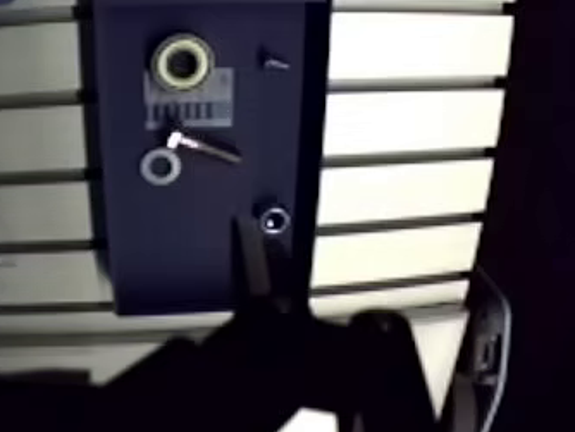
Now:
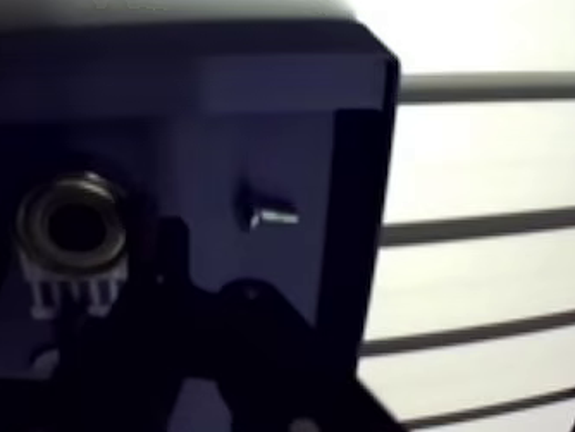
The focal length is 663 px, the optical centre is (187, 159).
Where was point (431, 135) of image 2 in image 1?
[357, 30]
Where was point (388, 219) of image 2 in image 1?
[333, 70]
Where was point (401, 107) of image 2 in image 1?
[337, 13]
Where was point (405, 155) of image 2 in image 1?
[342, 40]
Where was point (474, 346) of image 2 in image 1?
[395, 168]
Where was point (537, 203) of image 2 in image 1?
[421, 73]
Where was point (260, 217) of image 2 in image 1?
[269, 62]
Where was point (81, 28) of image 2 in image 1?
out of view
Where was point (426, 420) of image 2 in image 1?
[372, 226]
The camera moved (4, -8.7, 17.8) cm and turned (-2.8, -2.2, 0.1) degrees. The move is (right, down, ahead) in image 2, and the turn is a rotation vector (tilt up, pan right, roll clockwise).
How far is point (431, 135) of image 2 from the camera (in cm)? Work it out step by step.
Same point in image 1: (357, 30)
Lens distortion: too large to triangulate
Depth by eye ≈ 18.8 cm
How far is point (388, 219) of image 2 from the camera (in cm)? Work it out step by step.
Same point in image 1: (333, 70)
Lens distortion: too large to triangulate
Depth by eye ≈ 20.1 cm
